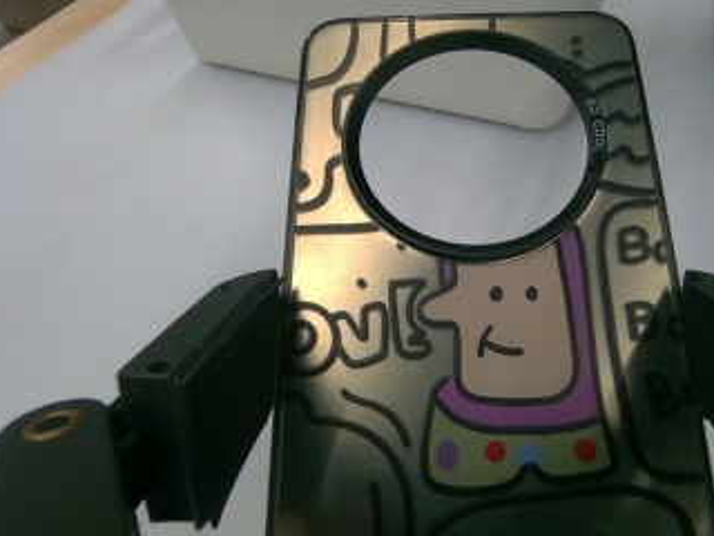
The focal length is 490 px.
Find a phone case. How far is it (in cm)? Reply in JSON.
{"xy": [487, 414], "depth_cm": 8.0}
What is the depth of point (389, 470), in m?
0.08
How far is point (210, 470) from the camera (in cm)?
6.4
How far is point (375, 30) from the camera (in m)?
0.11
